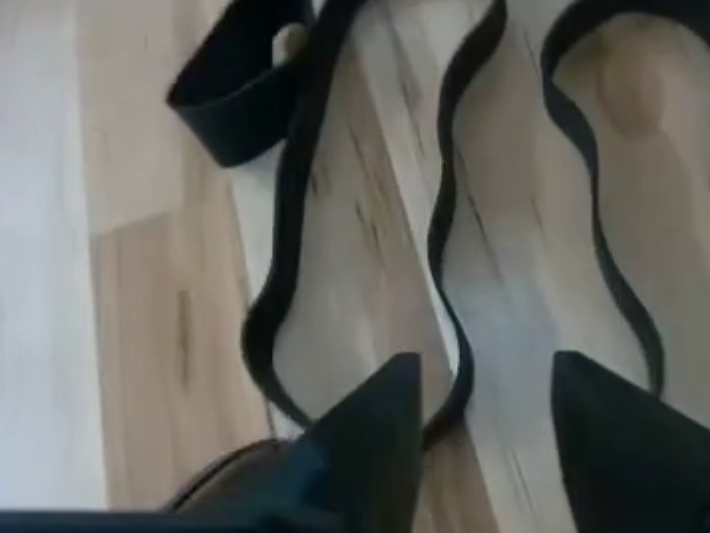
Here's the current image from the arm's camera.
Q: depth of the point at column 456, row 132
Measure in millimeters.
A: ~171 mm
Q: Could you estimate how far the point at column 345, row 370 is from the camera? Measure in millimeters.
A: ~156 mm
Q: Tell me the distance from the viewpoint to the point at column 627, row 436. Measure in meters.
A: ~0.071 m
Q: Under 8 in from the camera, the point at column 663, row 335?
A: Yes
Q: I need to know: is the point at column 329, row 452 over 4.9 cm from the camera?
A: Yes
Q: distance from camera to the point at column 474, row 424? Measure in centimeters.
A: ~14.3 cm
